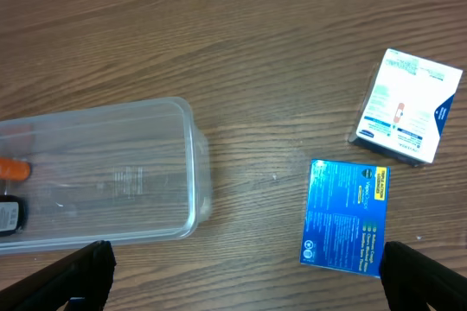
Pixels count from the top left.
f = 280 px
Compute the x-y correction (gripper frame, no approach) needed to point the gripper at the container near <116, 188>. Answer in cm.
16.8 cm to the left / 12.3 cm down.
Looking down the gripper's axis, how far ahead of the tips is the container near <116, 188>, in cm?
About 24.2 cm.
